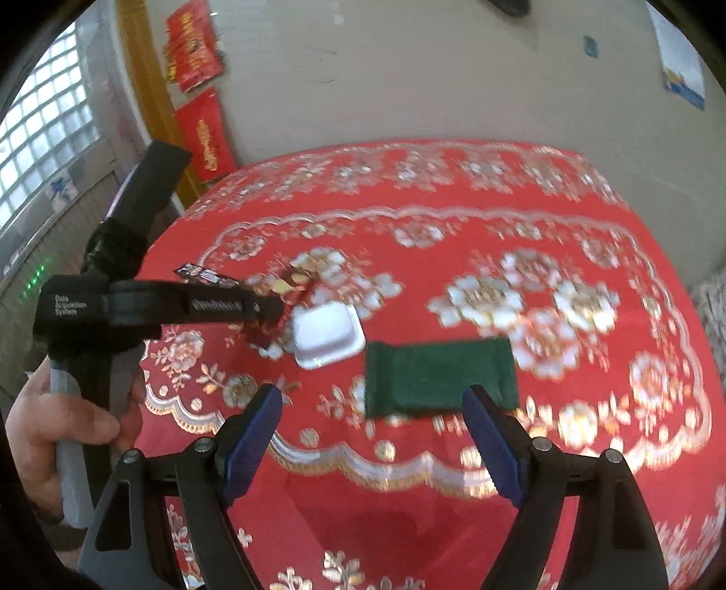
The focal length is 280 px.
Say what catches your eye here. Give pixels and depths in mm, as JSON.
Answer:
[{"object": "white tub", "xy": [327, 334], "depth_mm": 188}, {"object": "green packet", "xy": [440, 377], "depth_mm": 163}]

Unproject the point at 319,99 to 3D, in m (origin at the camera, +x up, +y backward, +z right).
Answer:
(0.463, -0.471, -0.110)

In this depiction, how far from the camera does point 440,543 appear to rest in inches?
4.23

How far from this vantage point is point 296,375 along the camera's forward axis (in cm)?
19.1

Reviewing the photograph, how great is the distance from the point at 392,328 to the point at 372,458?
9.4 cm

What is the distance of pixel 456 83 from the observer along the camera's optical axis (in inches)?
15.38

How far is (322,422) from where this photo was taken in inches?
6.54

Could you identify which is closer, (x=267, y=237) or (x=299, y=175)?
(x=267, y=237)

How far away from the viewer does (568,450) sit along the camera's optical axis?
0.398ft

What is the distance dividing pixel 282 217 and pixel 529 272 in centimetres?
30.6

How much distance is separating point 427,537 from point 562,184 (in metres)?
0.45

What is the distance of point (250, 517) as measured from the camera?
0.417 ft

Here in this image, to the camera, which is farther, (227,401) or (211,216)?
(211,216)

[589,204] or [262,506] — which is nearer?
[262,506]

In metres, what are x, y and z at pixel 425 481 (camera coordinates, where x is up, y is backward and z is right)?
(-0.094, -0.133, 0.031)

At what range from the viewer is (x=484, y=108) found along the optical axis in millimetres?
416

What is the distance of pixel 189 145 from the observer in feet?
1.88

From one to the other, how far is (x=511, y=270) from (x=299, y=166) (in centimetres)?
45.4
